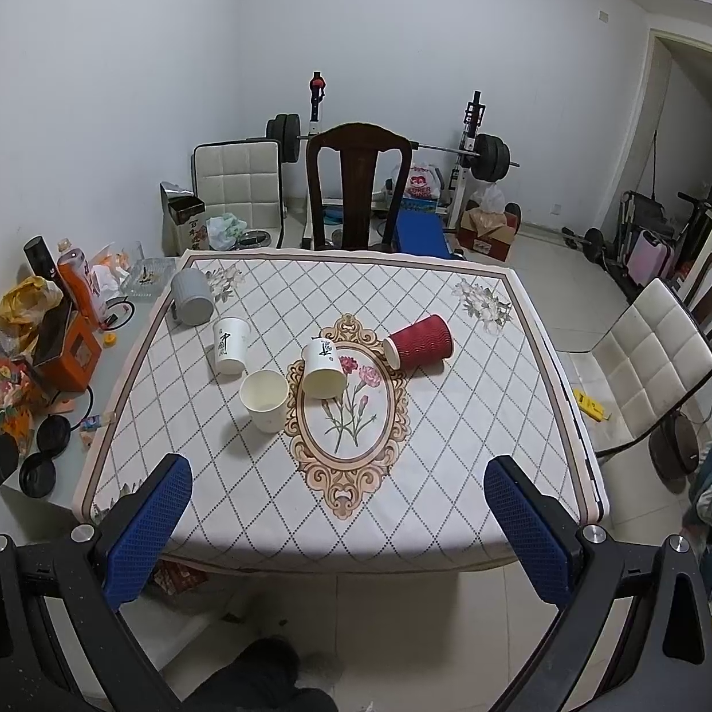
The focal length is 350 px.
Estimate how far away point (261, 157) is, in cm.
134.1
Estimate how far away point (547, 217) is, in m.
2.50
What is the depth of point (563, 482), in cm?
50.1
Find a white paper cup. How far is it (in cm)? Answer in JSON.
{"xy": [264, 390], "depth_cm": 51.7}
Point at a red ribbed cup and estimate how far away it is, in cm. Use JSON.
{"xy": [424, 343], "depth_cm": 61.0}
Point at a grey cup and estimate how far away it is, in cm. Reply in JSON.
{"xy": [195, 307], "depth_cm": 66.8}
